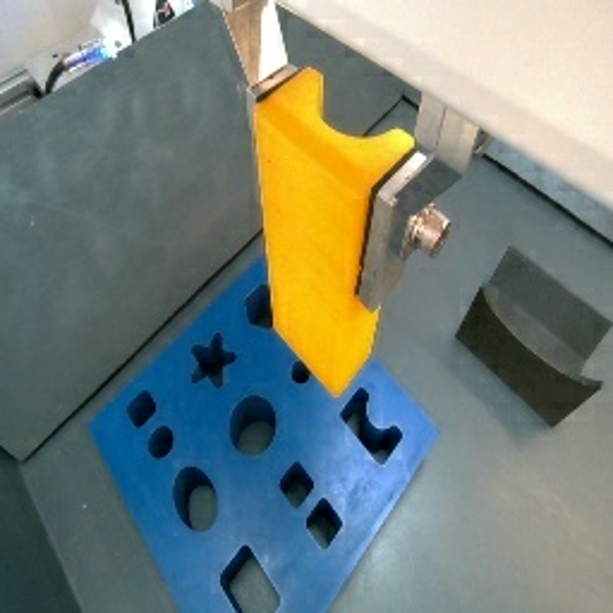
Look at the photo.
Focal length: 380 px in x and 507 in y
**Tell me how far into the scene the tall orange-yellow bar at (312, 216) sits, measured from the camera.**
13 centimeters

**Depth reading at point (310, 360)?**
19 centimeters

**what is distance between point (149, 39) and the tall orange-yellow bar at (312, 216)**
37 centimeters

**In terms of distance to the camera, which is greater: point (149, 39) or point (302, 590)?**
point (149, 39)

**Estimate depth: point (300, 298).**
17 centimeters

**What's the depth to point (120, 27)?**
66 centimeters

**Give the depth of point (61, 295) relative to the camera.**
38 centimeters

